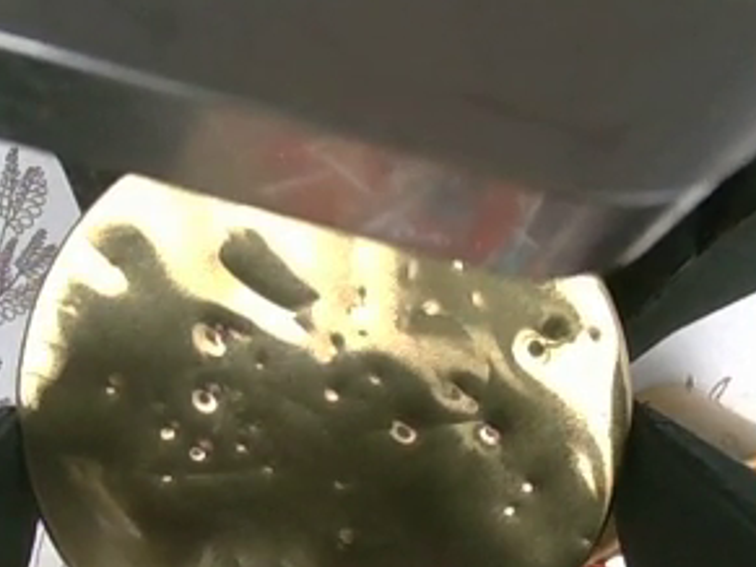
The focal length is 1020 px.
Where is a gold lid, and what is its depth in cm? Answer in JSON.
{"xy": [323, 456], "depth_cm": 13.3}
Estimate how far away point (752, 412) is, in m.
0.200
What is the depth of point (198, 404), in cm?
13.2
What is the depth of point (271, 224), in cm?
13.0
